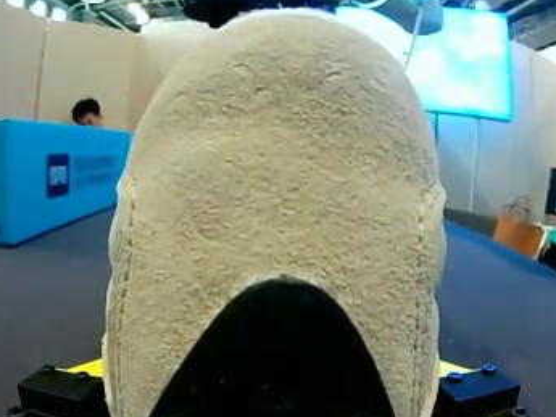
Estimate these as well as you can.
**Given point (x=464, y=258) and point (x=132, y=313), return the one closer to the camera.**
Point (x=132, y=313) is nearer.

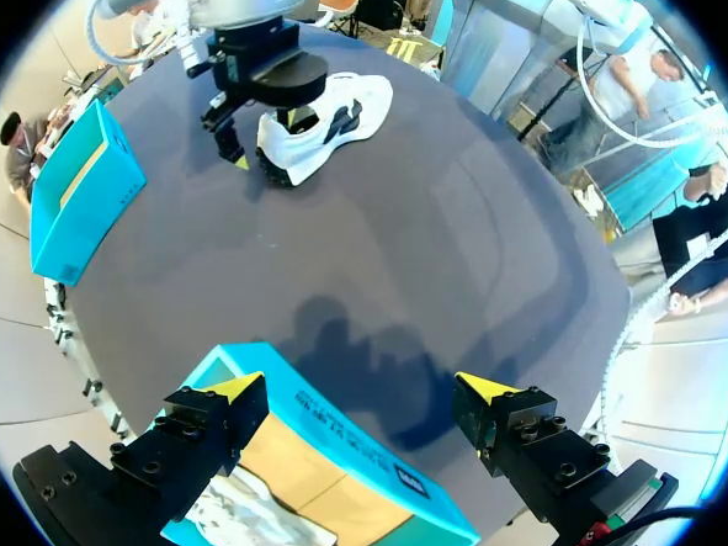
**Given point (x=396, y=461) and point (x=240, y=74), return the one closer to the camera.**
Point (x=240, y=74) is nearer.

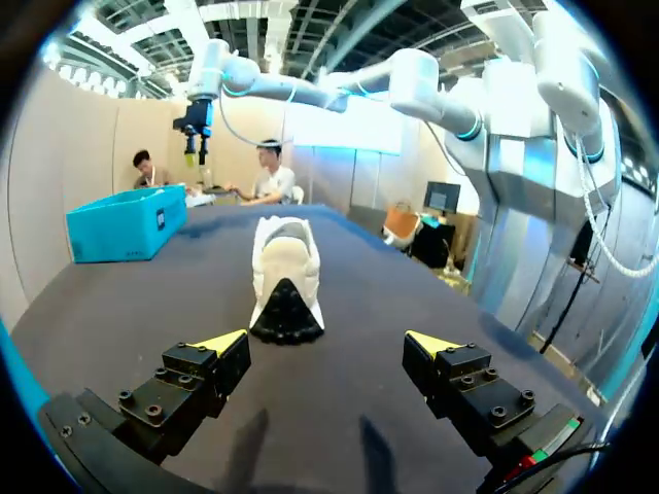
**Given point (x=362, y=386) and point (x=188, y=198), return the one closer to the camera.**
Point (x=362, y=386) is nearer.

